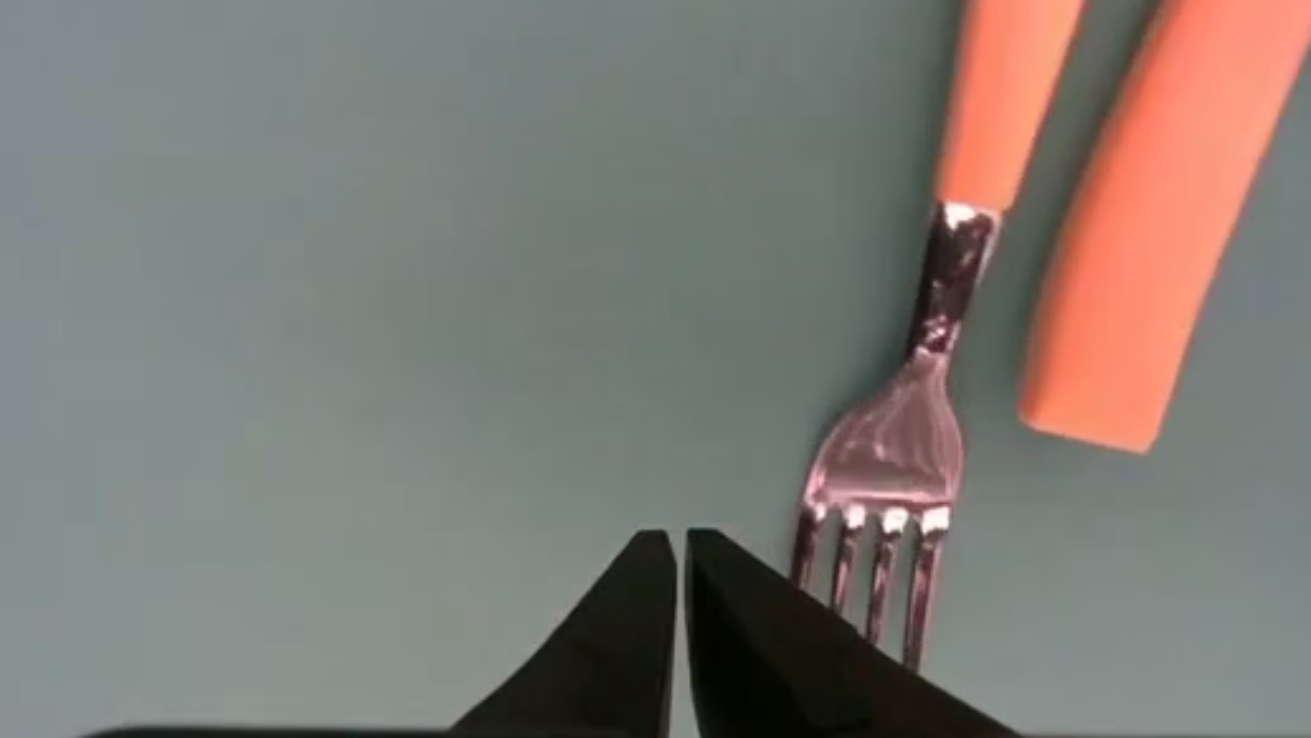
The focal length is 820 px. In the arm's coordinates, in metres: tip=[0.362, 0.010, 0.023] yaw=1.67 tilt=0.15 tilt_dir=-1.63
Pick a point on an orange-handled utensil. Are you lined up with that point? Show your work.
Orange-handled utensil: at (1182, 143)
Spot straight below the gripper: (683, 476)
Gap right in the picture: about 0.065 m
Gap up in the picture: about 0.053 m
Picture right, in the arm's axes = (cos(yaw), sin(yaw)) = (cos(1.67), sin(1.67)) = (-0.099, 0.995)
Picture up, in the arm's axes = (-sin(yaw), cos(yaw)) = (-0.995, -0.099)
Move = gap right * picture right + gap up * picture up = 0.065 * (-0.099, 0.995) + 0.053 * (-0.995, -0.099) = (-0.059, 0.059) m
Goal = tip + move = (0.362, 0.010) + (-0.059, 0.059) = (0.303, 0.069) m
Length of the move = sqrt((-0.059)^2 + 0.059^2) = 0.083 m
Lined up (within 0.02 m)? 0.083 >= 0.02, so no
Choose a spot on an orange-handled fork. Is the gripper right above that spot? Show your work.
Orange-handled fork: at (888, 460)
Spot straight below the gripper: (683, 476)
Gap right in the picture: about 0.033 m
Gap up in the picture: about 0.005 m
Picture right, in the arm's axes = (cos(yaw), sin(yaw)) = (cos(1.67), sin(1.67)) = (-0.099, 0.995)
Picture up, in the arm's axes = (-sin(yaw), cos(yaw)) = (-0.995, -0.099)
Move = gap right * picture right + gap up * picture up = 0.033 * (-0.099, 0.995) + 0.005 * (-0.995, -0.099) = (-0.008, 0.032) m
Goal = tip + move = (0.362, 0.010) + (-0.008, 0.032) = (0.354, 0.042) m
Length of the move = sqrt((-0.008)^2 + 0.032^2) = 0.033 m
Lined up (within 0.02 m)? 0.033 >= 0.02, so no
